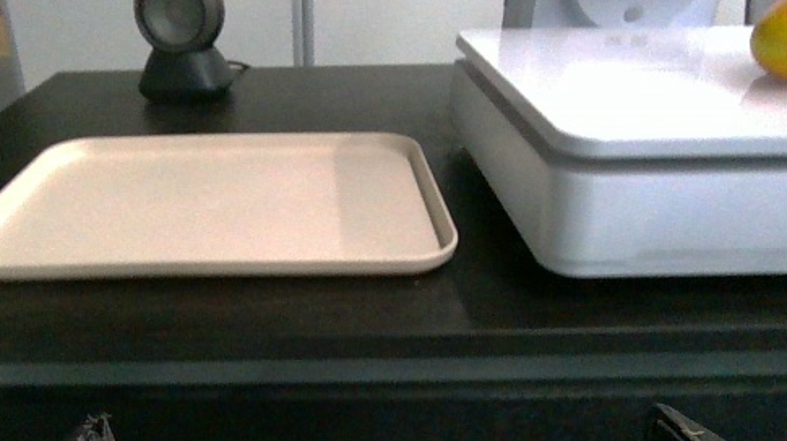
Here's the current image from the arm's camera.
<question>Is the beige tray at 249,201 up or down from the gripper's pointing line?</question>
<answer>Down</answer>
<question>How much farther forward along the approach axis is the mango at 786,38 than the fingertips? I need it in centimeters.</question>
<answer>30.4 centimeters</answer>
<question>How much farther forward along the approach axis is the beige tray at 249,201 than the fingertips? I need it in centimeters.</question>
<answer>35.5 centimeters</answer>
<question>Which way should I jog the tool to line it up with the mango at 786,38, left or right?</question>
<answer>Right</answer>
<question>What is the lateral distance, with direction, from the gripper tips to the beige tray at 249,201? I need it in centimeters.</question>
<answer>5.5 centimeters left</answer>
